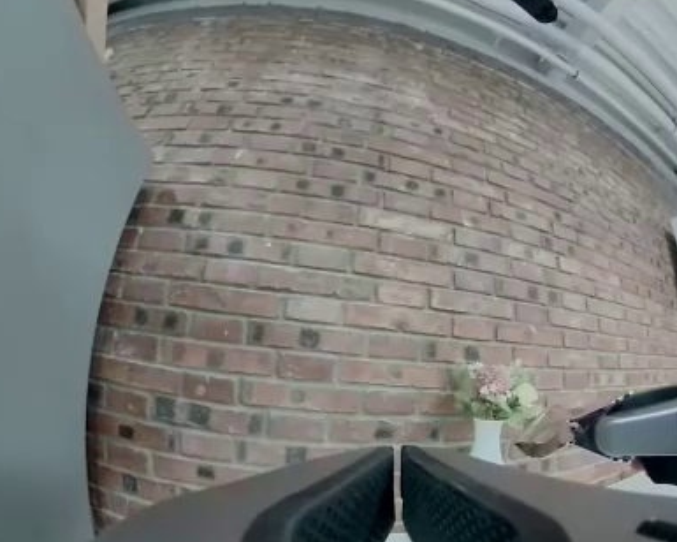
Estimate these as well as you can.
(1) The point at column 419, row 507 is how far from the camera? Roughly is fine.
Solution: It's roughly 7 cm from the lens.
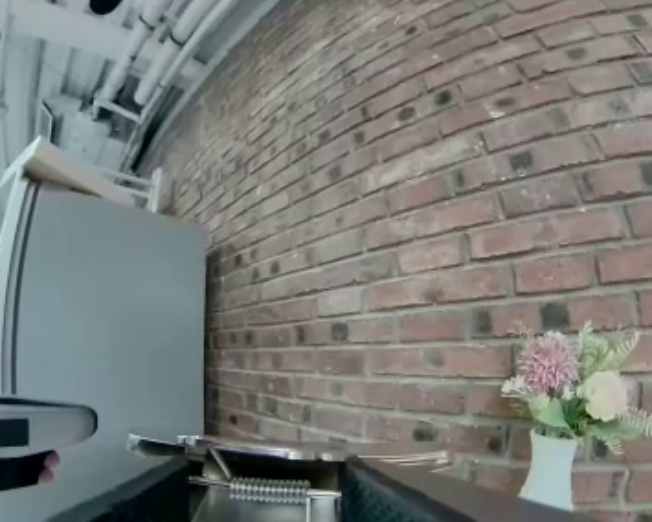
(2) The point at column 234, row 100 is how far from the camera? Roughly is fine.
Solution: It's roughly 109 cm from the lens.
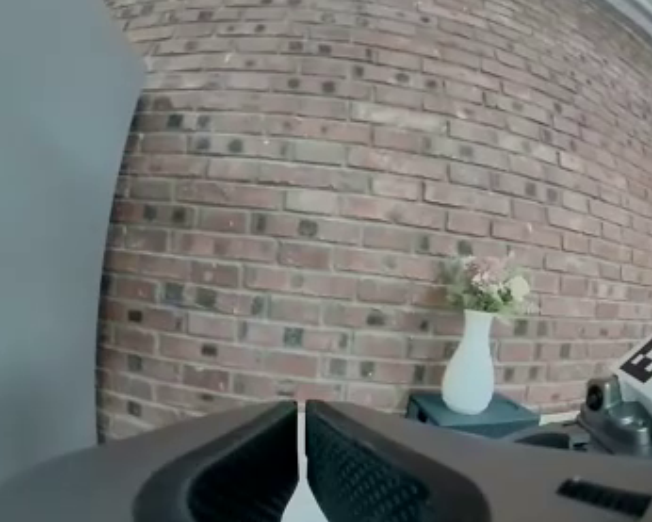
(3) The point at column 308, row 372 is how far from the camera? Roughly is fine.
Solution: It's roughly 60 cm from the lens.
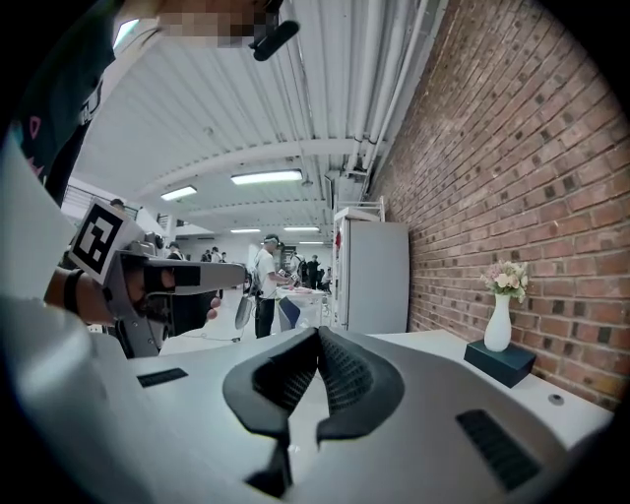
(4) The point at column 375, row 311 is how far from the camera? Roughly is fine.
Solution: It's roughly 110 cm from the lens.
